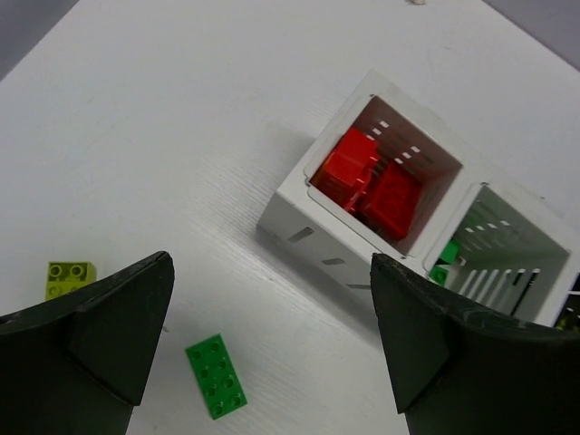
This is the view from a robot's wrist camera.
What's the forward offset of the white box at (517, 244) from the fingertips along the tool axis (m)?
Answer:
0.069 m
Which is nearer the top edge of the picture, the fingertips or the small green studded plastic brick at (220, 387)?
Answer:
The fingertips
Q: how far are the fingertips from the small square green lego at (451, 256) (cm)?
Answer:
20.5 cm
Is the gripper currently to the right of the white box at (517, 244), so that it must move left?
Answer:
No
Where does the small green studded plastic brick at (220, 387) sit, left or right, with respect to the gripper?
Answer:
Left
